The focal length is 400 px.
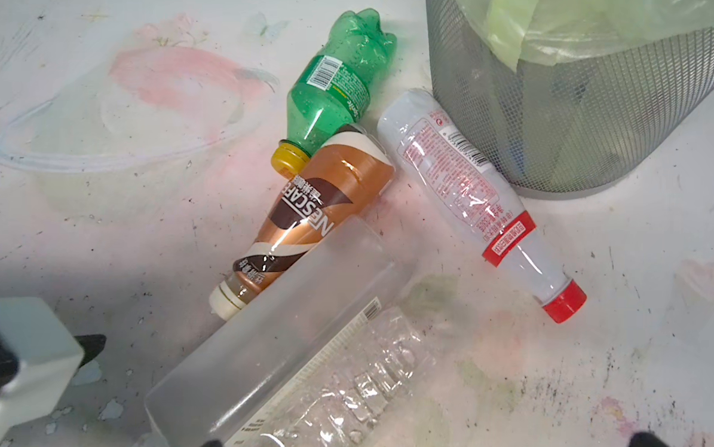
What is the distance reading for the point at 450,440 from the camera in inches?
10.84

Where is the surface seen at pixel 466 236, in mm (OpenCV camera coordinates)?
(92, 10, 319)

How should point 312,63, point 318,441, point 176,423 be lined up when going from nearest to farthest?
point 176,423, point 318,441, point 312,63

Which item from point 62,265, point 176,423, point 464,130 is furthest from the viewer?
point 62,265

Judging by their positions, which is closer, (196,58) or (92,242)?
(92,242)

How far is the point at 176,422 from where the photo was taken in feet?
0.832

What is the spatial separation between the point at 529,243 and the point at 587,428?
0.127 m

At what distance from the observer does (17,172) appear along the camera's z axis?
43.2cm

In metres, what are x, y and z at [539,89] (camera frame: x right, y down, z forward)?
(0.113, -0.077, 0.233)

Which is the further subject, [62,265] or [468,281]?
[62,265]

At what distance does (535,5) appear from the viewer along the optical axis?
17.9 centimetres

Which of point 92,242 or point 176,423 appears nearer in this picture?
point 176,423

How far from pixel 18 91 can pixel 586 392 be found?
594 mm

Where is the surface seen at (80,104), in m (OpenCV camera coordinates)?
(-0.267, -0.110, 0.455)

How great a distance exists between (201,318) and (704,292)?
403 millimetres

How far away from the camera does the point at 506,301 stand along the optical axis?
306 mm

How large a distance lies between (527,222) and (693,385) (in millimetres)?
165

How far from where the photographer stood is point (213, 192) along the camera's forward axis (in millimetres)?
390

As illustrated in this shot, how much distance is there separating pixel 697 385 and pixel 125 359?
430 mm

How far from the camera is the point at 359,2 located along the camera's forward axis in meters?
0.466

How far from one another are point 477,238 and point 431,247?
0.047 meters

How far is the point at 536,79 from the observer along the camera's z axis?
0.745 feet

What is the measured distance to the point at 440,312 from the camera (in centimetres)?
31.2
